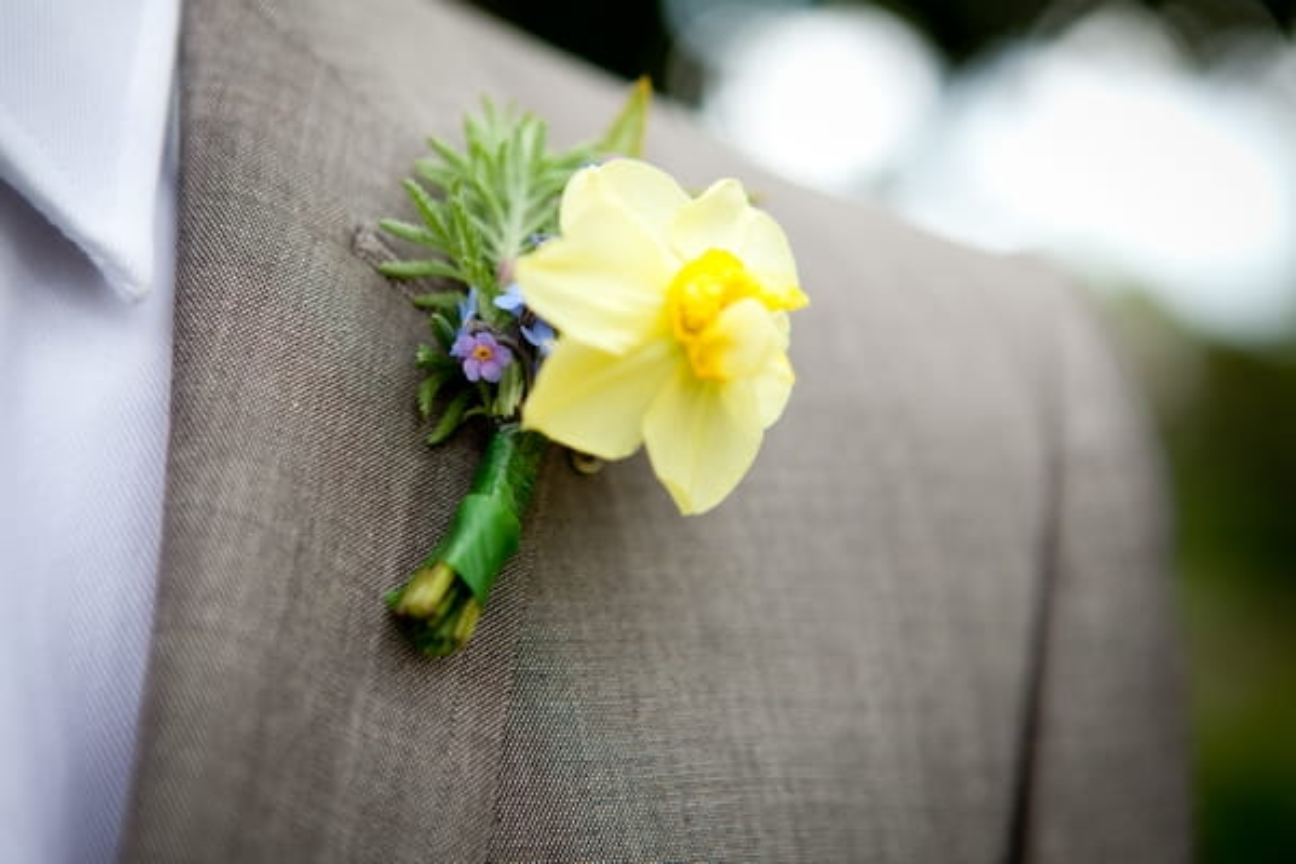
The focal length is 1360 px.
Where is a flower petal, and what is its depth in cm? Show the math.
Pixel: (601, 279)
Edge pixels: (517, 277), (668, 281)
Span in pixels = √((668 - 517)² + (281 - 277)²) = 151 px
Actual span ≈ 2.2 cm
Distance from the camera = focal length · actual span / span in pixels = 1360 · 2.2 / 151 = 19.8 cm
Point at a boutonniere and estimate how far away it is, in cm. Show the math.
Pixel: (584, 331)
Edge pixels: (441, 655), (649, 89)
Span in pixels = √((649 - 441)² + (655 - 89)²) = 603 px
Actual span ≈ 9.3 cm
Distance from the camera = focal length · actual span / span in pixels = 1360 · 9.3 / 603 = 21.0 cm
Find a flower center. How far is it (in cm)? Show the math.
Pixel: (711, 318)
Edge pixels: (703, 253), (737, 376)
Span in pixels = √((737 - 703)² + (376 - 253)²) = 128 px
Actual span ≈ 1.9 cm
Distance from the camera = focal length · actual span / span in pixels = 1360 · 1.9 / 128 = 20.2 cm
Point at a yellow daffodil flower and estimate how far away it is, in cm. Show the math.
Pixel: (664, 325)
Edge pixels: (629, 160), (698, 510)
Span in pixels = √((698 - 629)² + (510 - 160)²) = 357 px
Actual span ≈ 5.4 cm
Distance from the camera = focal length · actual span / span in pixels = 1360 · 5.4 / 357 = 20.6 cm
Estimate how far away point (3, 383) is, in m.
0.213
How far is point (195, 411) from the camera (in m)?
0.207
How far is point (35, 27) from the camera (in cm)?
22.0
